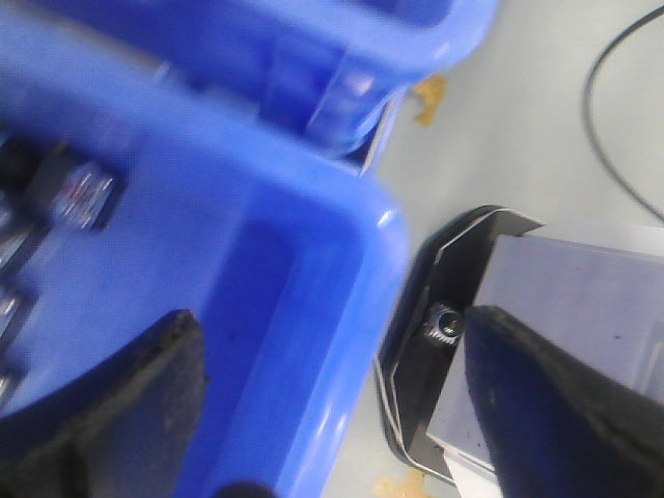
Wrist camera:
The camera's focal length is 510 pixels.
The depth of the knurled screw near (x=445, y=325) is 93.4 cm.
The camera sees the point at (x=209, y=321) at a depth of 30.9 cm.
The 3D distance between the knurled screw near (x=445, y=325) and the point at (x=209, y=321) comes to 69.7 cm.
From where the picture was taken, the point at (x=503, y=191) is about 114.1 cm away.
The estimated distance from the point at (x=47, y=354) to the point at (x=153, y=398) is 25.0 cm.
